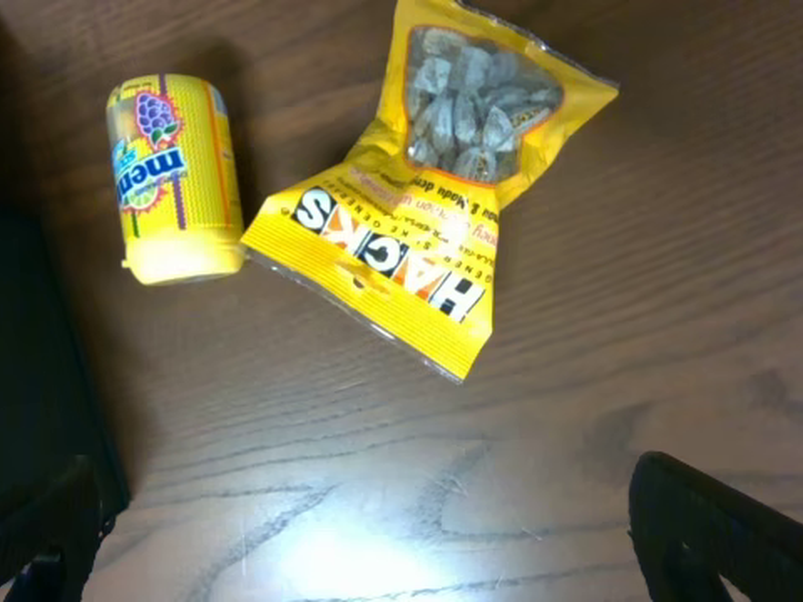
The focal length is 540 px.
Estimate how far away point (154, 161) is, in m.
0.240
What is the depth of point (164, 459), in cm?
30.6
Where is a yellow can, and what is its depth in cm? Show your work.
Pixel: (169, 136)
Opposite edges: (163, 74), (187, 278)
Apparent size = √((187 - 163)² + (278 - 74)²) = 205 px
Physical size ≈ 9.2 cm
Depth = focal length × physical size / apparent size = 540 × 9.2 / 205 = 24.2 cm
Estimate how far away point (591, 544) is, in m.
0.264
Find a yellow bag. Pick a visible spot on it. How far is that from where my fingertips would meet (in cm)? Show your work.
Where the fingertips would meet: at (355, 498), depth ≈ 9.5 cm
Yellow bag: at (382, 231), depth ≈ 22.4 cm
Forward = object depth - fingertip depth = 22.4 - 9.5 = 12.9 cm
Right of the fingertips ≈ 1.1 cm
Down from the fingertips ≈ -6.2 cm
Total distance = √(forward² + right² + down²) = √(12.9² + 1.1² + (-6.2)²) = 14.4 cm
